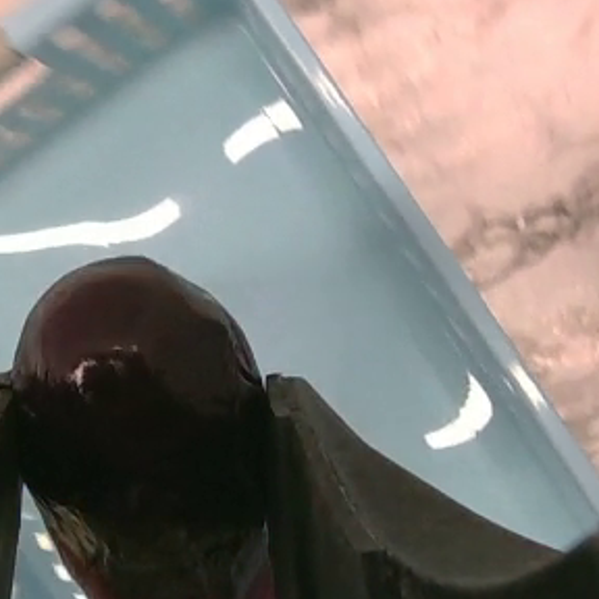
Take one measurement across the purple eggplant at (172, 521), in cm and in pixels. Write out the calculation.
Actual size ≈ 3.6 cm
Endpoints: (48, 530), (262, 515)
Size in pixels = √((262 - 48)² + (530 - 515)²) = 215 px
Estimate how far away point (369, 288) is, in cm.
29.3
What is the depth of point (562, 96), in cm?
27.6
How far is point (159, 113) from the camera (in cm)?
29.9
